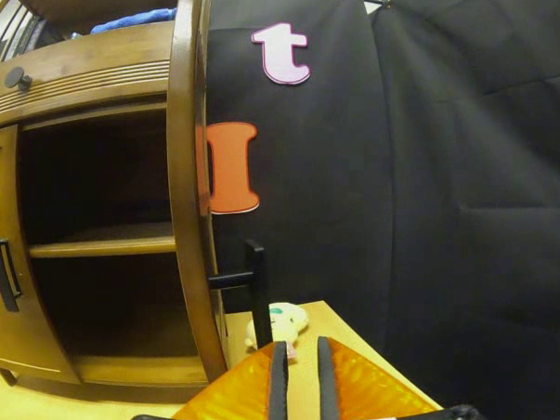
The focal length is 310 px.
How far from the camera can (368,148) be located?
44.65 inches

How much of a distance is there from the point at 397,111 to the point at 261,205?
2.286ft

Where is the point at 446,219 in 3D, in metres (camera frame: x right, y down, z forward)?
(0.549, 0.035, 0.874)

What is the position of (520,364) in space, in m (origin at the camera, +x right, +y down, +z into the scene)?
(0.671, 0.494, 0.515)

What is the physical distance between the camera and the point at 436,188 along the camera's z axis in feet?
2.994

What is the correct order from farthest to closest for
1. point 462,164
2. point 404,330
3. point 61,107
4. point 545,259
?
point 404,330, point 462,164, point 545,259, point 61,107

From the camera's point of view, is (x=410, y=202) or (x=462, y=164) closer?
(x=462, y=164)

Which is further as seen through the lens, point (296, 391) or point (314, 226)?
point (314, 226)

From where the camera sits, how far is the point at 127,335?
61.6 cm

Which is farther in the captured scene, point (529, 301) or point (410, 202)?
point (410, 202)

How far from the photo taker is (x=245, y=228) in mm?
1125

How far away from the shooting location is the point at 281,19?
1056 millimetres

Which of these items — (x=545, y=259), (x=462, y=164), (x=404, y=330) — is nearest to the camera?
(x=545, y=259)

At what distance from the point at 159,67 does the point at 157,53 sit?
0.034m

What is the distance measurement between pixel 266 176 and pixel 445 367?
3.466 ft

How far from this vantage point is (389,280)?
1176 mm

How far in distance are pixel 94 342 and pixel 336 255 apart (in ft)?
3.051

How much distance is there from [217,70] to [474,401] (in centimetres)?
165.9

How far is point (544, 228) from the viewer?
521 mm

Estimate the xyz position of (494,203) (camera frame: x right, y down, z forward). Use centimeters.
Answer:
(60.4, -2.2, 68.2)

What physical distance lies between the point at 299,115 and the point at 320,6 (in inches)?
26.60

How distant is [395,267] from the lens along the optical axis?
1.129 m

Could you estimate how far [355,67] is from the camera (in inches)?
43.64
